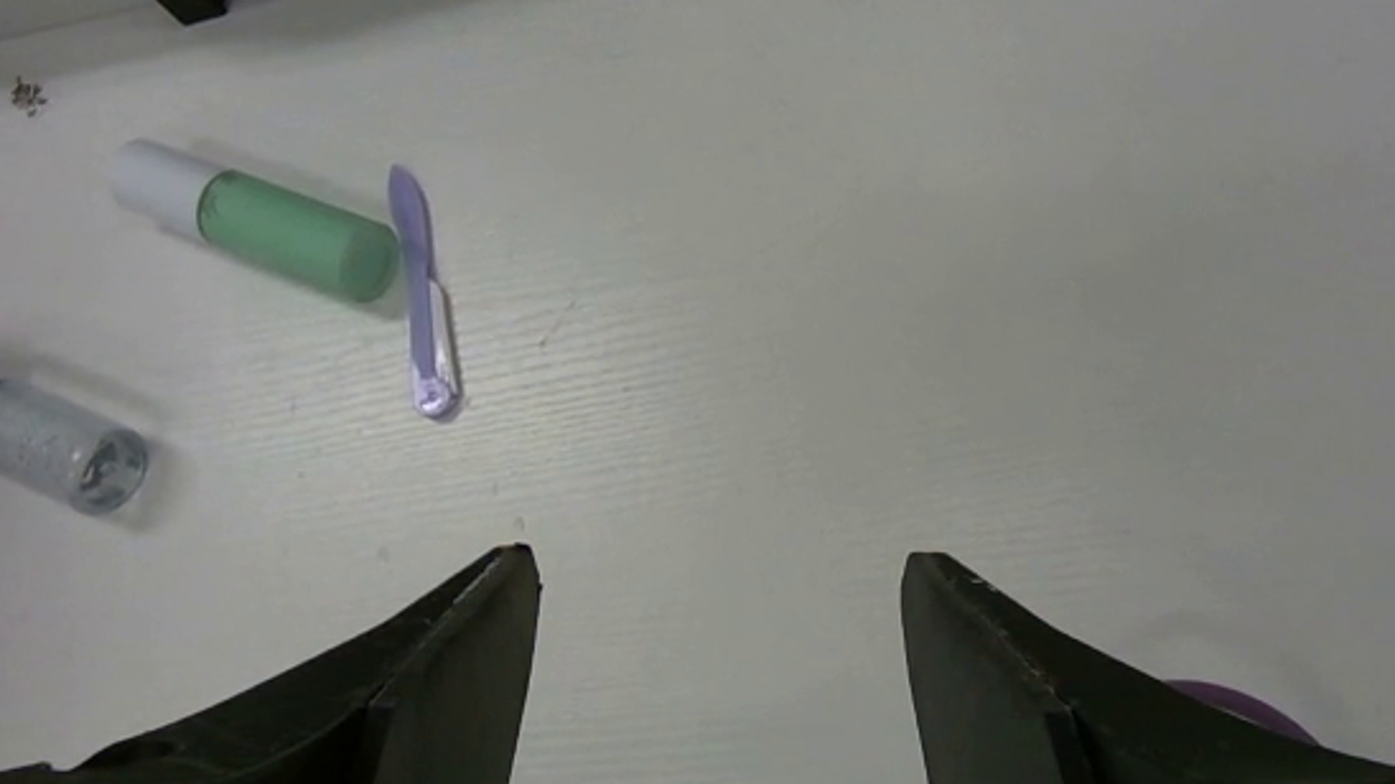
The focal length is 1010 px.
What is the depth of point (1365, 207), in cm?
33.9
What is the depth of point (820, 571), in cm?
34.2
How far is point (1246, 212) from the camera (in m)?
0.345
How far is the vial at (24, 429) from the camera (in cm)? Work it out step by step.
Real size: about 3.3 cm
Edges: (4, 474), (41, 393)
Size in pixels = sqrt((41 - 4)^2 + (474 - 393)^2) = 89 px
Distance = focal length * real size / size in pixels = 1010 * 3.3 / 89 = 37.4 cm
